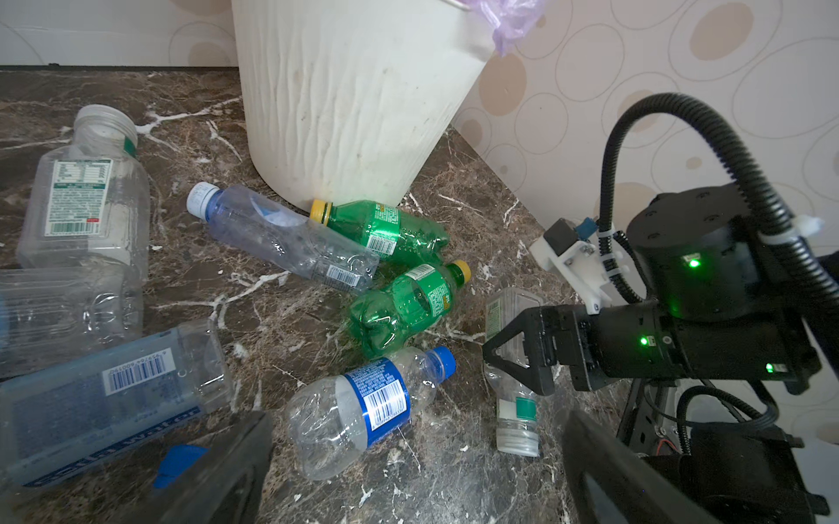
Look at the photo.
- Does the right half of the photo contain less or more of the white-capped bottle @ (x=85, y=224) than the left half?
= less
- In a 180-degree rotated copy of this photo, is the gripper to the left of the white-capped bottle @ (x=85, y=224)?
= yes
